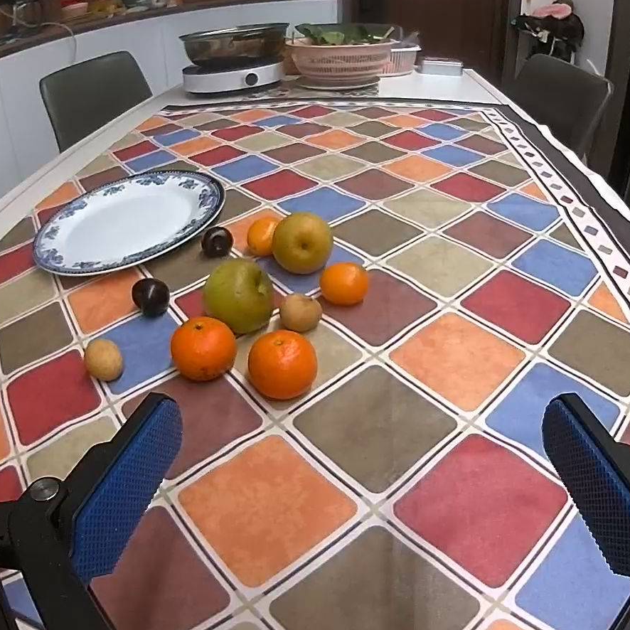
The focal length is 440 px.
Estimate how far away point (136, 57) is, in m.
1.58
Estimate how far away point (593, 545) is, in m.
0.16
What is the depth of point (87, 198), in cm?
45.2
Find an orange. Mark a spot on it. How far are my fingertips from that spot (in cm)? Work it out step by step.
Where the fingertips would meet: pixel (366, 388), depth ≈ 12.9 cm
Orange: pixel (283, 359), depth ≈ 23.5 cm
Forward = object depth - fingertip depth = 23.5 - 12.9 = 10.6 cm
Right of the fingertips ≈ -4.5 cm
Down from the fingertips ≈ 1.4 cm
Total distance = √(forward² + right² + down²) = √(10.6² + (-4.5)² + 1.4²) = 11.6 cm
